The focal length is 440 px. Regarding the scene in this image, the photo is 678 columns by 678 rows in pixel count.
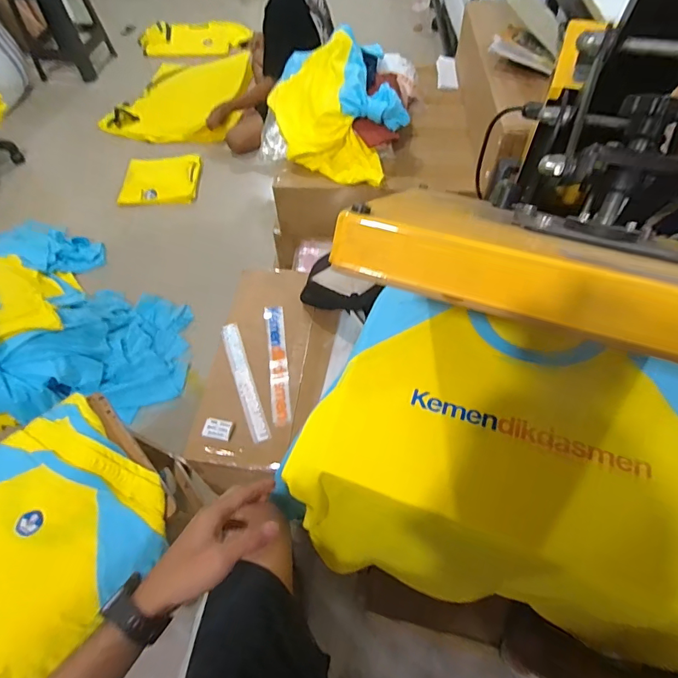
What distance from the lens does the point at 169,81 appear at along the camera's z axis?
8.020 feet

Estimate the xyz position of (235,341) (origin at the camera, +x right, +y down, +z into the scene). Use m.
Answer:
(-0.204, 0.005, 0.848)

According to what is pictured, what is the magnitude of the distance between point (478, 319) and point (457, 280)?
318 mm

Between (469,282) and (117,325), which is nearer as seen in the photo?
(469,282)

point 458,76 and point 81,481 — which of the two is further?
point 458,76

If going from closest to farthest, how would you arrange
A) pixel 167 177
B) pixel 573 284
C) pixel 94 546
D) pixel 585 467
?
pixel 573 284, pixel 585 467, pixel 94 546, pixel 167 177

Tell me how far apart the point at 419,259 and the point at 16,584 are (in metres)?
0.751

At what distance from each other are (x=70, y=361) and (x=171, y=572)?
3.639 ft

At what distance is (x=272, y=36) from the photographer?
1850 mm

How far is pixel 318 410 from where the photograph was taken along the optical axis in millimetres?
504

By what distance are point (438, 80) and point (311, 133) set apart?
1.623 feet

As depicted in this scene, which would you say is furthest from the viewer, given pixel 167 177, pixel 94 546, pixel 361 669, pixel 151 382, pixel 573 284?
pixel 167 177

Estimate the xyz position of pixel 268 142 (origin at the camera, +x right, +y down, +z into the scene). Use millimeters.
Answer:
(-173, -477, 1064)

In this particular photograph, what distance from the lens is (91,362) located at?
133.2cm

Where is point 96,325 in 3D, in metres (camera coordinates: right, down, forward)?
(-0.792, -0.044, 1.386)

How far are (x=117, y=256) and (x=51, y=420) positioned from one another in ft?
3.963

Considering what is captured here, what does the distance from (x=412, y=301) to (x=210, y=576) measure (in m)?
0.396

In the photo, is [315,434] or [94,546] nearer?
[315,434]

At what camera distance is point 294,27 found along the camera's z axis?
1.864 meters

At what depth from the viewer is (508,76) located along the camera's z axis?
958 millimetres

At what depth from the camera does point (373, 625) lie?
41.61 inches

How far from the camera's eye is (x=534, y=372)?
0.525 m

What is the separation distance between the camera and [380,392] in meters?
0.509
